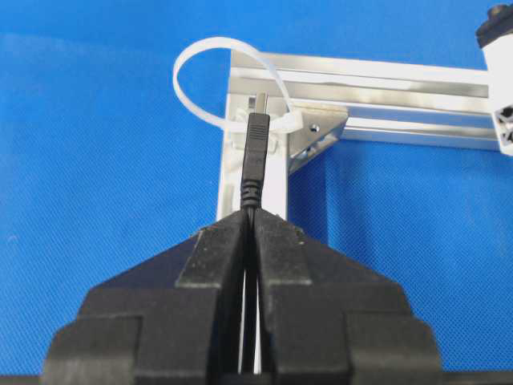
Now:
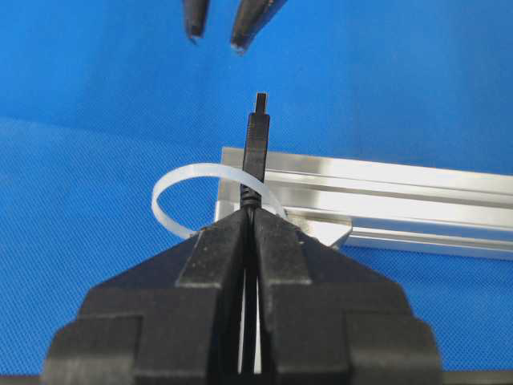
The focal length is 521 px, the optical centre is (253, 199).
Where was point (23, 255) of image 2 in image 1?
[58, 147]
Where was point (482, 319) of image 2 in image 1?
[467, 202]
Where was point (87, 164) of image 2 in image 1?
[110, 71]
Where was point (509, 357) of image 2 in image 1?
[491, 233]
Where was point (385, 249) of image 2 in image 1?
[382, 144]
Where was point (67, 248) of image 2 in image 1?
[96, 142]
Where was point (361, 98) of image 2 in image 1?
[362, 12]
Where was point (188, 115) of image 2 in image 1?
[201, 28]
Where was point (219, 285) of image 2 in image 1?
on the gripper
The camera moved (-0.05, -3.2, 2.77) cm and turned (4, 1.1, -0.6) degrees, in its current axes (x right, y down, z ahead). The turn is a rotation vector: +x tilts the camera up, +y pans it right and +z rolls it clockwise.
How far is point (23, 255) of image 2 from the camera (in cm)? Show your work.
Match in image 1: (58, 147)
Lens distortion: small
With the camera's turn undone = (58, 147) rotated by (-4, -1.1, 0.6) degrees = (48, 181)
Parallax in y = 181 - 255 = -74 px
Pixels from centre = 181 - 199 = -18 px
Depth = (focal length * move down - pixels from centre * move ahead) / parallax = (521 * (-3.2) - (-18) * 2.77) / (-74) = (-1667.2 - (-49.86)) / (-74) = -1617.34 / (-74) = 21.9 cm
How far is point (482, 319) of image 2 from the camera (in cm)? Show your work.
Match in image 1: (467, 202)
Lens distortion: small
With the camera's turn undone = (467, 202) rotated by (-4, -1.1, 0.6) degrees = (456, 240)
Parallax in y = 240 - 319 = -79 px
Pixels from centre = 240 - 199 = 41 px
Depth = (focal length * move down - pixels from centre * move ahead) / parallax = (521 * (-3.2) - 41 * 2.77) / (-79) = (-1667.2 - 113.57) / (-79) = -1780.77 / (-79) = 22.5 cm
